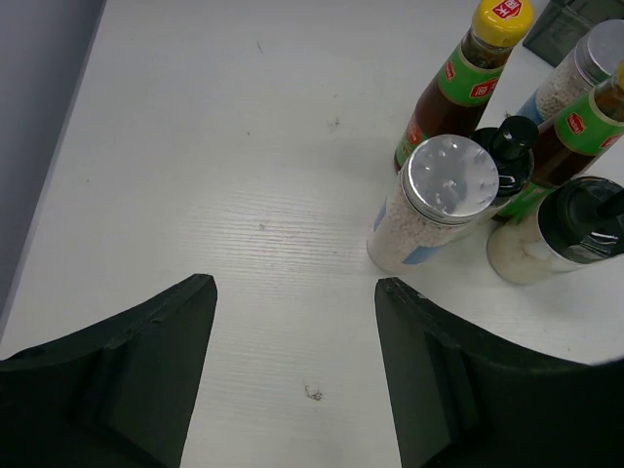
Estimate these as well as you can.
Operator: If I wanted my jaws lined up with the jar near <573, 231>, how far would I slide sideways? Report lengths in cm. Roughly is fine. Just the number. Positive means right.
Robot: +19
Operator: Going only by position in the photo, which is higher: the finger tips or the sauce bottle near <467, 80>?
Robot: the sauce bottle near <467, 80>
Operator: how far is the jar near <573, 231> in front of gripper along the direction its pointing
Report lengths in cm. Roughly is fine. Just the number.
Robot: 9
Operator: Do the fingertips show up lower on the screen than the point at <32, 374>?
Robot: no
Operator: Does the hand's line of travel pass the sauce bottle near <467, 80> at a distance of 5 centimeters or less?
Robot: no
